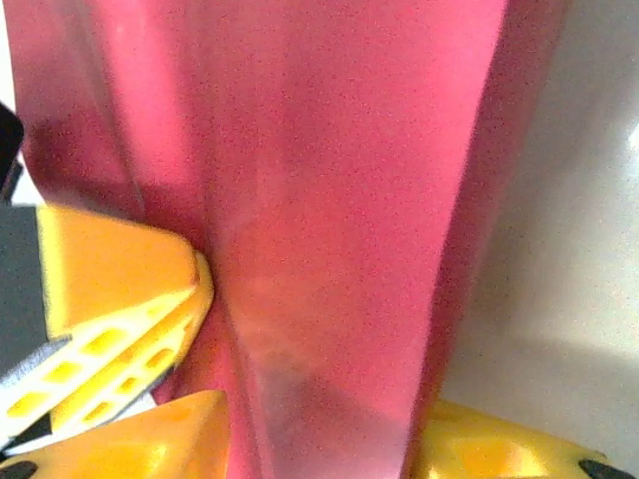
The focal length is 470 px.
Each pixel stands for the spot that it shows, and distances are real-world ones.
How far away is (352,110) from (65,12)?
0.128m

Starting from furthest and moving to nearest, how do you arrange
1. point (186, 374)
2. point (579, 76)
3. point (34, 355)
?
point (186, 374), point (34, 355), point (579, 76)

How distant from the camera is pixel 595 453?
6.7 centimetres

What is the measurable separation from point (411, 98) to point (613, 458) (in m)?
0.064

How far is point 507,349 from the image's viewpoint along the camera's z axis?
3.23 inches

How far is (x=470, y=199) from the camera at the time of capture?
0.064 m

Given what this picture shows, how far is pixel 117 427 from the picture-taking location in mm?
73

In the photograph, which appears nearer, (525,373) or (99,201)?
(525,373)

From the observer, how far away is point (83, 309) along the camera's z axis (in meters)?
0.093

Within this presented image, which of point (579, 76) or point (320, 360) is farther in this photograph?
point (320, 360)

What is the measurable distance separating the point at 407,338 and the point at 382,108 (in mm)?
35

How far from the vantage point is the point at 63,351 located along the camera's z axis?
9.3cm

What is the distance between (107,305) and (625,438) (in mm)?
96

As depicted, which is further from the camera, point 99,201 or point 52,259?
point 99,201

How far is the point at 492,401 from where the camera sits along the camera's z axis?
0.086 metres

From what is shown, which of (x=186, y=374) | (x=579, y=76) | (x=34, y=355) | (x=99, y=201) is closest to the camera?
(x=579, y=76)

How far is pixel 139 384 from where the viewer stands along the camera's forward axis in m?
0.133

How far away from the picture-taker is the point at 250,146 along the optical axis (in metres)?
0.099

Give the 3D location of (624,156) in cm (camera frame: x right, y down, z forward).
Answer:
(4.2, -1.1, 6.5)

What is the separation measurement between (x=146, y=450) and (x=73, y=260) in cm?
4.4

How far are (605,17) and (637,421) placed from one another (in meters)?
0.058

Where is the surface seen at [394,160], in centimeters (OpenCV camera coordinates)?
(1.1, -1.2, 6.9)

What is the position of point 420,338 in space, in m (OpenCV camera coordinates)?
(0.015, 0.015, 0.071)
